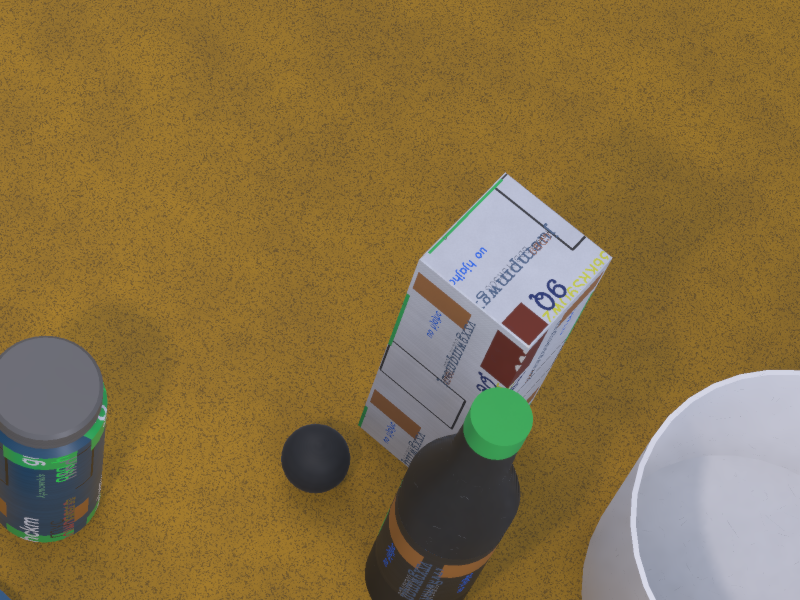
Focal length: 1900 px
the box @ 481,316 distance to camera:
94 cm.
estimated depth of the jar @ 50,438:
94 cm.
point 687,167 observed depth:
125 cm.
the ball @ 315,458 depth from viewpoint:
107 cm.
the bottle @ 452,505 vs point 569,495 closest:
The bottle @ 452,505.
